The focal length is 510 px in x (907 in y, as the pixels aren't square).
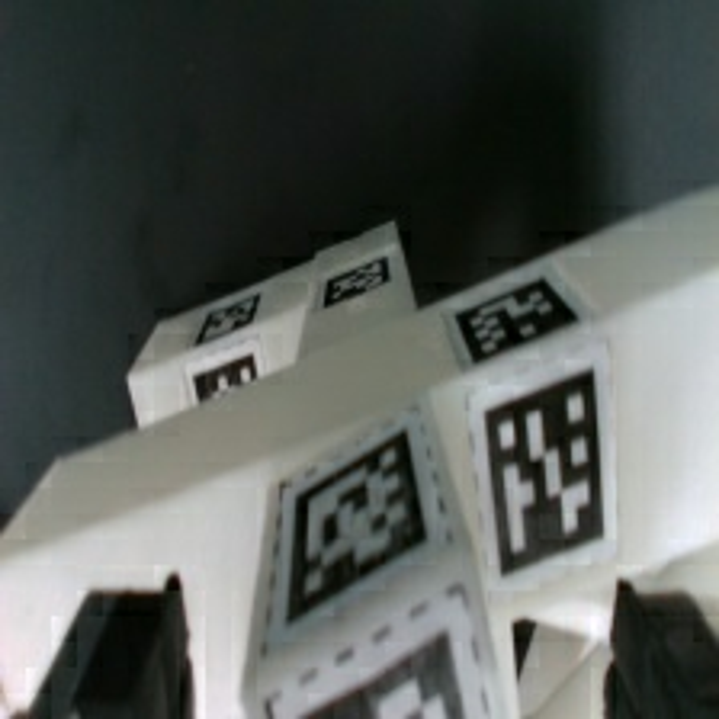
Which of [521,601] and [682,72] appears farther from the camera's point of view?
[682,72]

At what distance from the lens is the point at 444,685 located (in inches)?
2.42

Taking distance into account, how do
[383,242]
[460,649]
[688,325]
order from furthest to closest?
[383,242] → [688,325] → [460,649]

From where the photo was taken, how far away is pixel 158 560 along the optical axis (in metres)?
0.094

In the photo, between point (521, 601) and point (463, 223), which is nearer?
point (521, 601)

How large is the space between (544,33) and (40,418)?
203mm

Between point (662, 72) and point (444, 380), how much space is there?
13.8 centimetres

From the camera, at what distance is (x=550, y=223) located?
7.33 inches

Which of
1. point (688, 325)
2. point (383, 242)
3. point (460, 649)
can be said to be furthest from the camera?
point (383, 242)

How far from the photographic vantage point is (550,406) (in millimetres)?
90

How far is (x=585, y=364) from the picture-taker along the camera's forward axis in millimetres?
89

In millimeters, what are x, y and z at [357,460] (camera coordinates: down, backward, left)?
(10, -83, 1)

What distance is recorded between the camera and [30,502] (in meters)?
0.108

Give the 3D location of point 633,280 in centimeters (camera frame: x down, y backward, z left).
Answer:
(-0.8, -9.4, -5.0)

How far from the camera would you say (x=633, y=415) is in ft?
0.297

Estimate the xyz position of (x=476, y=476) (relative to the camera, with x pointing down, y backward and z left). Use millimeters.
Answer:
(13, -93, -20)

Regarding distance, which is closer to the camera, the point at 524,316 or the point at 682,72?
the point at 524,316

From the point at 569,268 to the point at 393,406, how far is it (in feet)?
0.147

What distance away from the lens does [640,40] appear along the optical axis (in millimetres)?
176

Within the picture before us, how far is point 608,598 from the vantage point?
0.105 meters

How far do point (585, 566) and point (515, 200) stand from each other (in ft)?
0.344

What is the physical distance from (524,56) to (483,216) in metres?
0.033

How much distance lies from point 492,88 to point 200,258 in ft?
0.362
